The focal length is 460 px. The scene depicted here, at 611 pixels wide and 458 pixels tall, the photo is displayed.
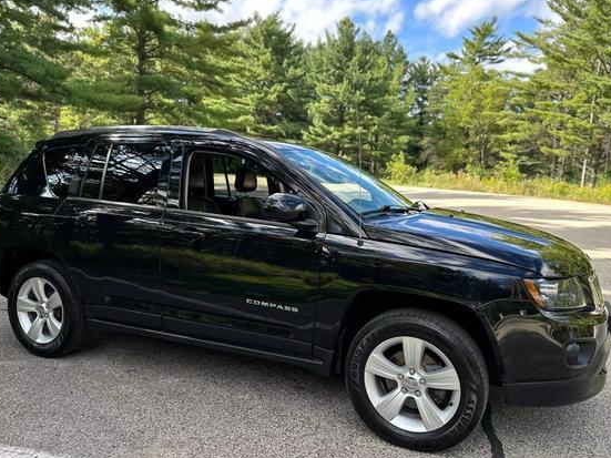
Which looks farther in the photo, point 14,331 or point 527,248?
point 14,331

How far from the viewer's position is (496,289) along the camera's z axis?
248cm

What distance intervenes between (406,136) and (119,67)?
98.5 ft

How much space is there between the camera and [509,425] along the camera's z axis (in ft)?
9.61

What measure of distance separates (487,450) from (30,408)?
9.19 ft

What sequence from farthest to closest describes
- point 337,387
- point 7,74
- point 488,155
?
point 488,155 → point 7,74 → point 337,387

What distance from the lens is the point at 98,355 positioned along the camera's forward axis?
12.5ft

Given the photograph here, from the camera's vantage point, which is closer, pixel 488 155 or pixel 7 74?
pixel 7 74

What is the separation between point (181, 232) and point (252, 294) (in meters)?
0.67

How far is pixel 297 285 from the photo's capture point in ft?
9.45

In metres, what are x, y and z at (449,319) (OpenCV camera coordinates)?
(0.81, 0.51, 2.63)

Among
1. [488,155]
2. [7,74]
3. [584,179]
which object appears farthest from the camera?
[488,155]

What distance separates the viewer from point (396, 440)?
8.75 feet

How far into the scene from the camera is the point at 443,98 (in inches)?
1962

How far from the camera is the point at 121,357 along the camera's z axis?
12.4 ft

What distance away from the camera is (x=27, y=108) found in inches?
611

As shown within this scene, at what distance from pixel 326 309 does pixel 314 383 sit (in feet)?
2.90

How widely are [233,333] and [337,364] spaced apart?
72cm

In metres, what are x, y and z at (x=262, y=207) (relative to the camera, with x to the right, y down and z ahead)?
(-0.29, -0.14, 3.11)

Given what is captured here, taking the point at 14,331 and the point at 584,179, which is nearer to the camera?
the point at 14,331

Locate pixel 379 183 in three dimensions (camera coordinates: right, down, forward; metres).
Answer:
(0.65, -0.40, 4.08)

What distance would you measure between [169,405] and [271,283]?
1.07m

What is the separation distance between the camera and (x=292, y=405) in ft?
10.2
